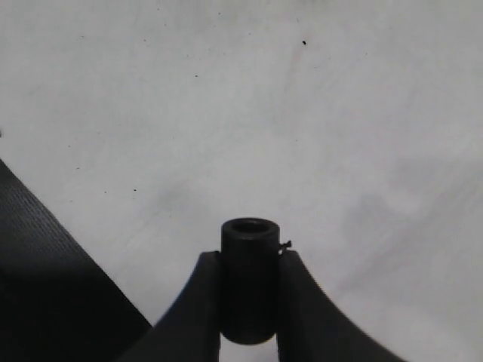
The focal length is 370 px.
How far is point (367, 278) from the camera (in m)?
0.311
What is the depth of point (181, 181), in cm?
31.1
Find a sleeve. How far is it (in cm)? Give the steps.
Pixel: (249, 278)
Edge pixels: (248, 345), (252, 218)
Span in the image = sqrt((252 - 248)**2 + (345 - 218)**2) = 127 px
Physical span ~ 3.6 cm
Distance from the camera = focal length * physical span / span in the image = 370 * 3.6 / 127 = 10.5 cm
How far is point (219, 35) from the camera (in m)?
0.318
